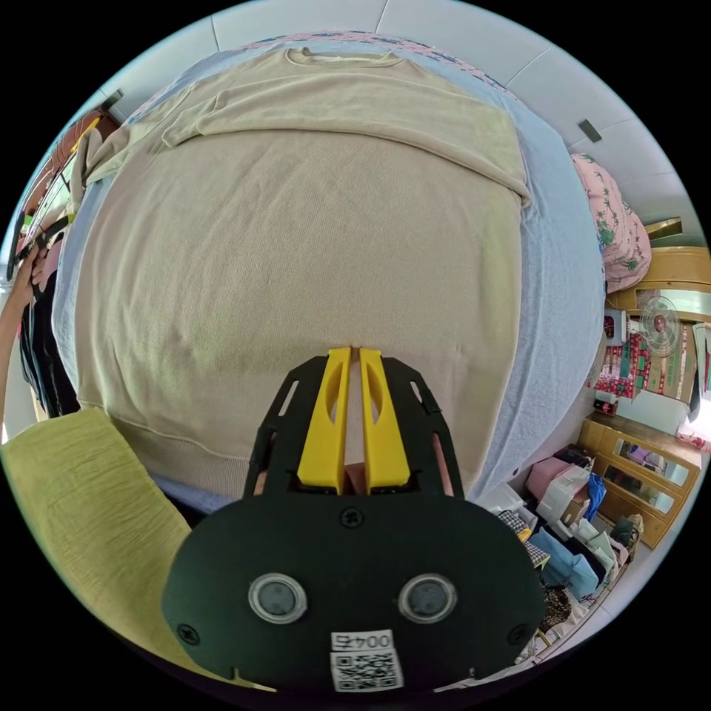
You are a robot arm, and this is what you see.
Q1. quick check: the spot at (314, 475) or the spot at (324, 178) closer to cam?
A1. Should be the spot at (314, 475).

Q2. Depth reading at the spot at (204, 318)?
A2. Around 0.149 meters.

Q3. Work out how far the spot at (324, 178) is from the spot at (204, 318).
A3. Just about 0.166 meters.

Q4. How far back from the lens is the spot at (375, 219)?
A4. The camera is 0.157 meters from the spot at (375, 219).

